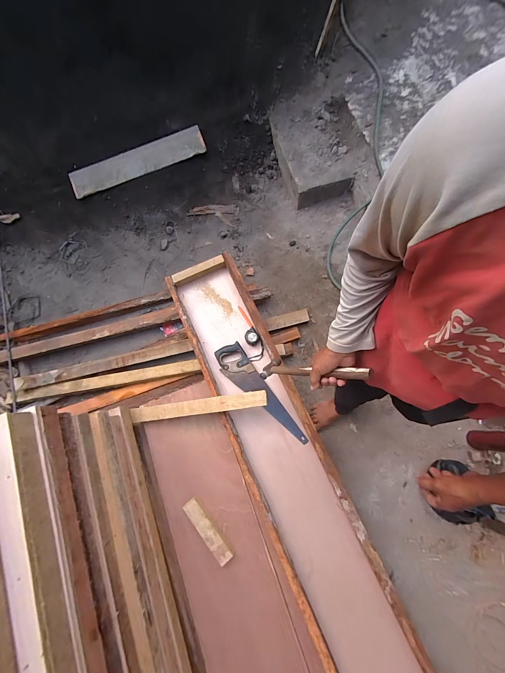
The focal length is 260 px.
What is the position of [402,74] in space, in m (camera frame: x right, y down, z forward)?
(0.888, -1.551, 1.550)

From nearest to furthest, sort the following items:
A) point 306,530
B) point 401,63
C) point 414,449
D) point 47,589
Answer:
1. point 47,589
2. point 306,530
3. point 414,449
4. point 401,63

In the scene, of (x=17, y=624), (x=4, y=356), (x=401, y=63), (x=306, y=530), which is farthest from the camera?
(x=401, y=63)

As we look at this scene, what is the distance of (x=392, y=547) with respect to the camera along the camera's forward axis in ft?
3.482

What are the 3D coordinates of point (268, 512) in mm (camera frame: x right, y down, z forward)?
(56, 616, 916)

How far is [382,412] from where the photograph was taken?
119.7 cm

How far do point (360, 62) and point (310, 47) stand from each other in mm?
331

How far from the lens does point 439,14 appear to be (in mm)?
1666

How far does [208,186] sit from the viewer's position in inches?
59.26

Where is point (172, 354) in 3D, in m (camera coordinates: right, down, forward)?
(-0.386, 0.085, 1.260)

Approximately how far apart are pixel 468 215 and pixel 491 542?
1.506m

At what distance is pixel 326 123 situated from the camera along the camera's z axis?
58.77 inches

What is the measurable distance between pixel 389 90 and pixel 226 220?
1.209m

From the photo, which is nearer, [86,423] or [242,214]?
[86,423]

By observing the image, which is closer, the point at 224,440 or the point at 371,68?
the point at 224,440

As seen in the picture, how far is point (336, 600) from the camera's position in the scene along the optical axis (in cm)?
90.1

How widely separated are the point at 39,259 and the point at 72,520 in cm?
147.0

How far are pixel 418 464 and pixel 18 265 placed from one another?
2.299 meters

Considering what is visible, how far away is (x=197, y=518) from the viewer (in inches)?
36.90

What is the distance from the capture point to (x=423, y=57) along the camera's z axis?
1575 mm

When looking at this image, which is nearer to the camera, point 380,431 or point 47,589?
point 47,589

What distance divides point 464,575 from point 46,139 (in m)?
2.905

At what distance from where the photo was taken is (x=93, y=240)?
1.489 meters
